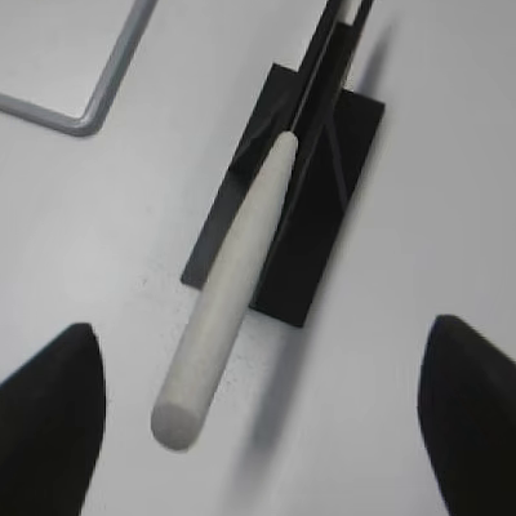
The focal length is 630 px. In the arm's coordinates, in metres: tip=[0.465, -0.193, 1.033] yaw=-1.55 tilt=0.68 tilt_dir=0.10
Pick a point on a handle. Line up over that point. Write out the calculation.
Handle: at (191, 381)
Spot straight below the gripper: (288, 388)
Offset right in the picture ≈ -0.031 m
Offset up in the picture ≈ 0.001 m
Picture right, in the arm's axes = (cos(yaw), sin(yaw)) = (cos(-1.55), sin(-1.55)) = (0.021, -1.000)
Picture up, in the arm's axes = (-sin(yaw), cos(yaw)) = (1.000, 0.021)
Move = offset right × picture right + offset up × picture up = -0.031 × (0.021, -1.000) + 0.001 × (1.000, 0.021) = (0.000, 0.031) m
Target = tip + move = (0.465, -0.193) + (0.000, 0.031) = (0.465, -0.162) m
Distance to move = √(0.000² + 0.031²) = 0.031 m
Lined up before moving (within 0.02 m)? 0.031 ≥ 0.02, so no
